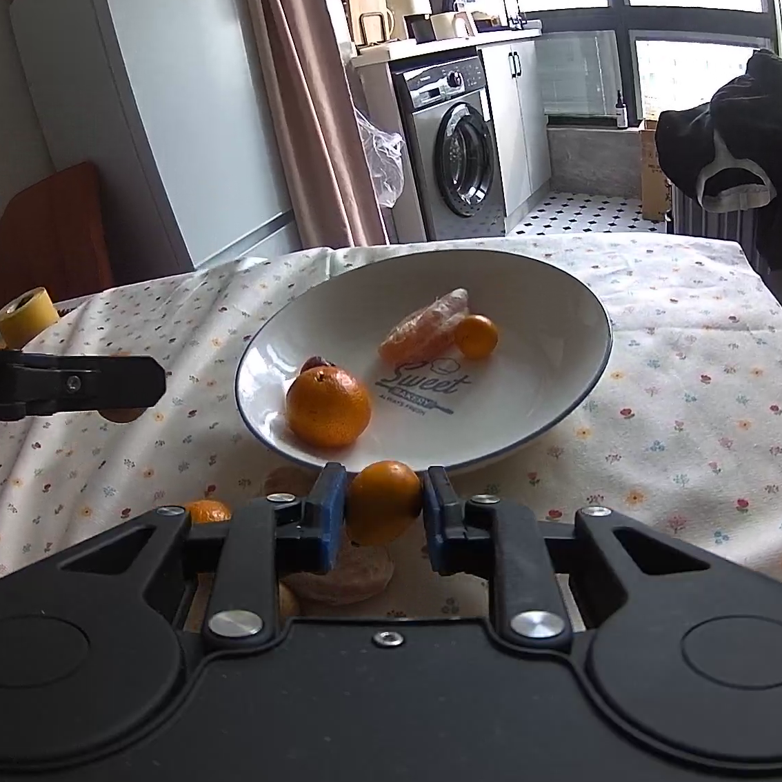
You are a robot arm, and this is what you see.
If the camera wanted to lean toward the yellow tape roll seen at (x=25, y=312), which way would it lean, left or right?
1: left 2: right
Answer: 1
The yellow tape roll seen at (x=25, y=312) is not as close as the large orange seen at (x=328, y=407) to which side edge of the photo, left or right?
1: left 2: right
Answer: 2
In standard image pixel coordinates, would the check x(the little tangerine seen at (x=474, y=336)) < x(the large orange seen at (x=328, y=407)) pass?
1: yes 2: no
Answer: 2
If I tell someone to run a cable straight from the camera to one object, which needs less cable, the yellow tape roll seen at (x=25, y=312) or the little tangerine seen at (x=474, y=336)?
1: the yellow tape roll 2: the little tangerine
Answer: 2
